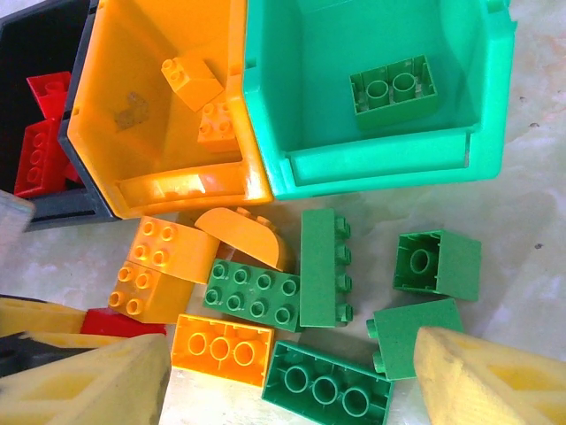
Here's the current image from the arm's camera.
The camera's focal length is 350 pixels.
The camera sees the point at (x=225, y=342) at a depth of 20.2 cm.
The camera sees the orange-yellow bin at (x=187, y=185) at a depth of 22.0 cm.
The camera sees the point at (x=256, y=314) at a depth of 19.9 cm.
